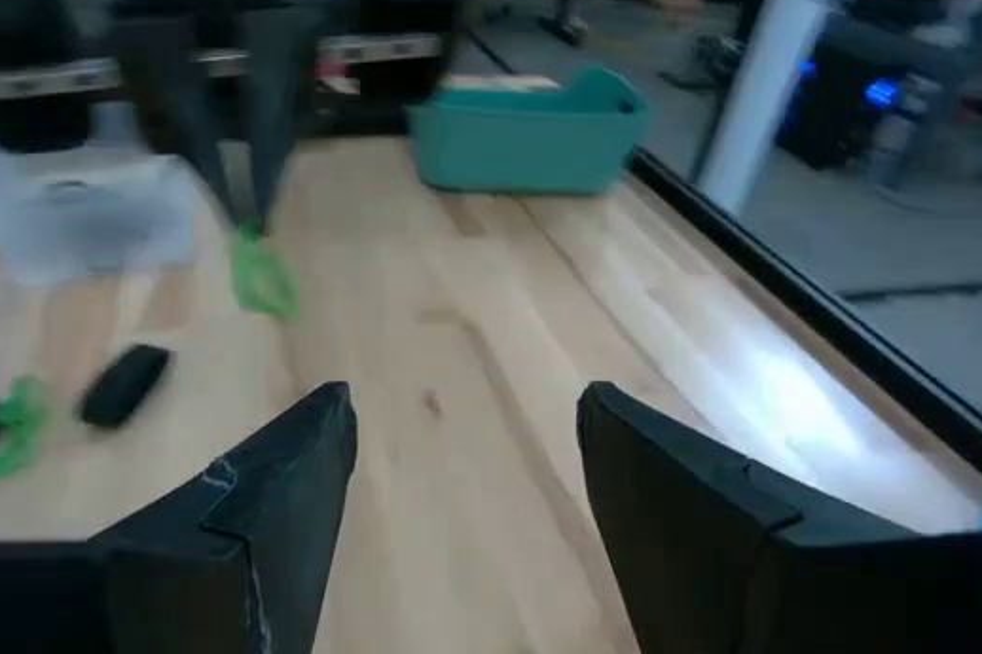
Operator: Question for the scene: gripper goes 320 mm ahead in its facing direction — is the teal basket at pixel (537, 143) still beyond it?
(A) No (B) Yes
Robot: B
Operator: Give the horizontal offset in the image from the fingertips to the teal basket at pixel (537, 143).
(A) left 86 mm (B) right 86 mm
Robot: B
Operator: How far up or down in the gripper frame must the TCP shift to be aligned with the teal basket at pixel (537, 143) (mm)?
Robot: Up 4 mm.
